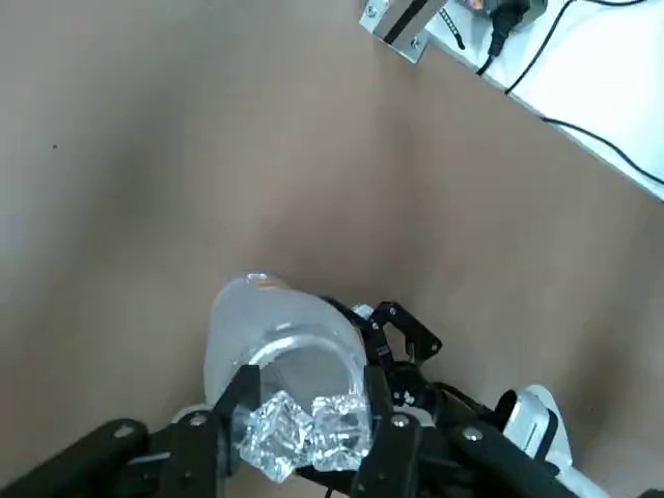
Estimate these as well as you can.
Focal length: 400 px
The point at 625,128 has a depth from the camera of 55.7 cm.
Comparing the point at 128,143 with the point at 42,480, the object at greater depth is the point at 128,143.
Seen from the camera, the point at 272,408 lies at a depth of 15.0 cm.
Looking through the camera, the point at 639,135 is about 56.5 cm away.
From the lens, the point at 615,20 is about 55.5 cm away.
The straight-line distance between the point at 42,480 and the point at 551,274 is 55.8 cm.
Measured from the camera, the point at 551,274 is 52.2 cm away.
